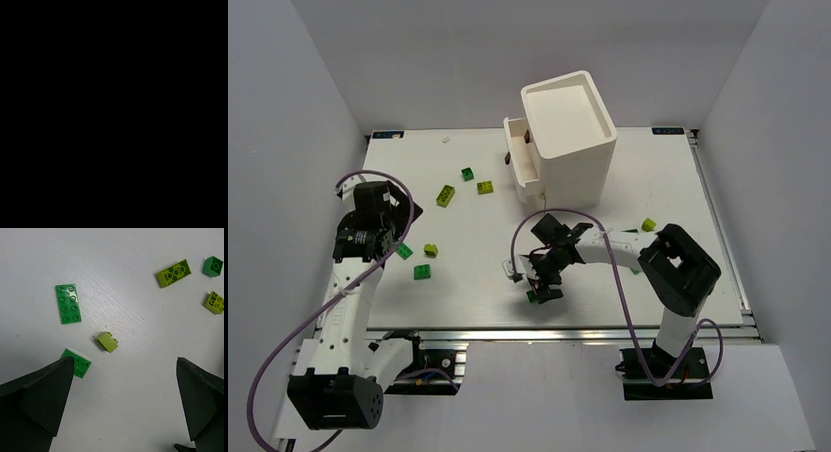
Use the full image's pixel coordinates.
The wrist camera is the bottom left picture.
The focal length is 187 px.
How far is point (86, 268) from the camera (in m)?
0.32
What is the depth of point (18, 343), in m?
0.29
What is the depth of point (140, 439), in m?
0.39
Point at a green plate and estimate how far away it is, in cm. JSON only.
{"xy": [69, 303], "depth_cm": 30.7}
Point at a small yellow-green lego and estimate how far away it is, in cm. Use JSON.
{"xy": [106, 341], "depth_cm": 31.3}
